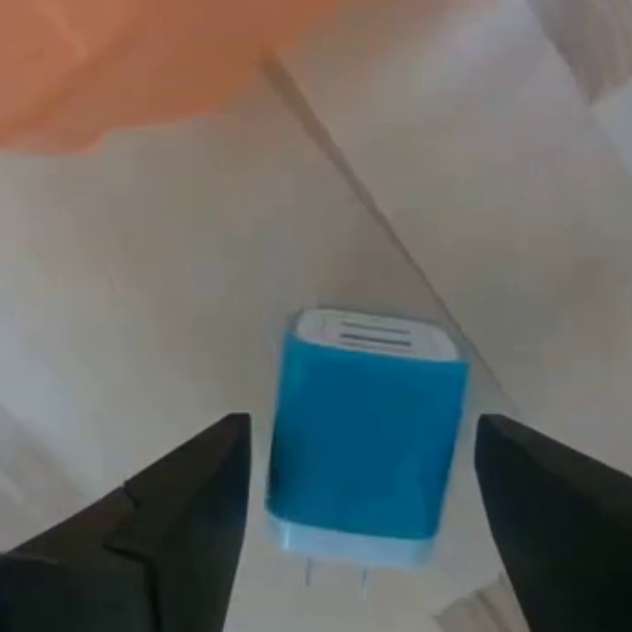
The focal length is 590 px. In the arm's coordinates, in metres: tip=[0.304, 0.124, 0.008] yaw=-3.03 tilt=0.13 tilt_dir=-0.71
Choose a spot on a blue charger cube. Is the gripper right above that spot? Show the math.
Blue charger cube: at (367, 449)
Spot straight below the gripper: (368, 433)
Gap right in the image ≈ 0.000 m
Gap up in the image ≈ 0.001 m
Image right, in the arm's axes = (cos(yaw), sin(yaw)) = (cos(-3.03), sin(-3.03)) = (-0.994, -0.111)
Image up, in the arm's axes = (-sin(yaw), cos(yaw)) = (0.111, -0.994)
Move = gap right × image right + gap up × image up = 0.000 × (-0.994, -0.111) + 0.001 × (0.111, -0.994) = (0.000, -0.001) m
Goal = tip + move = (0.304, 0.124) + (0.000, -0.001) = (0.304, 0.123) m
Distance to move = √(0.000² + (-0.001)²) = 0.001 m
Lined up (within 0.02 m)? 0.001 < 0.02, so yes
